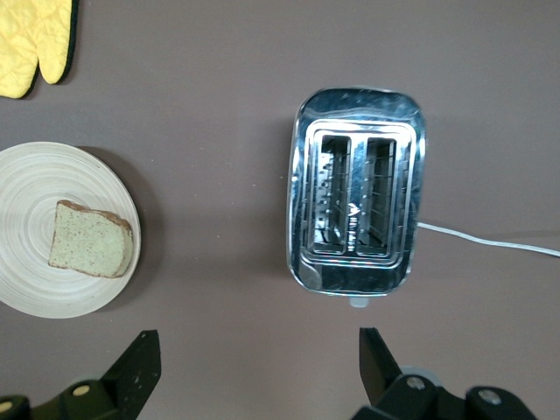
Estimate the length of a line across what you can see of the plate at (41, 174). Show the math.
True size ≈ 30.3 cm
Edge pixels: (70, 146), (70, 317)
Size in the image = 317 − 146 = 171 px
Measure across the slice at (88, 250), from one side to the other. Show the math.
True size ≈ 11.4 cm
Edge pixels: (84, 273), (98, 210)
Size in the image = √((98 − 84)² + (273 − 210)²) = 65 px
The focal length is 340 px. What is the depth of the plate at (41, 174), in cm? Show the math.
Distance = focal length × true size / size in the image = 340 × 30.3 / 171 = 60.2 cm
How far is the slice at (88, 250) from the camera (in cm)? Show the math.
Distance = focal length × true size / size in the image = 340 × 11.4 / 65 = 59.6 cm
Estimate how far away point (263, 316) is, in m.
0.604
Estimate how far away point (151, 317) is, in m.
0.617
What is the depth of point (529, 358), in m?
0.589
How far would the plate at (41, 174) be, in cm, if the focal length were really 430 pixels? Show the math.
Distance = focal length × true size / size in the image = 430 × 30.3 / 171 = 76.2 cm
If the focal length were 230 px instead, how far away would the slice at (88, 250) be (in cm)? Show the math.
Distance = focal length × true size / size in the image = 230 × 11.4 / 65 = 40.3 cm
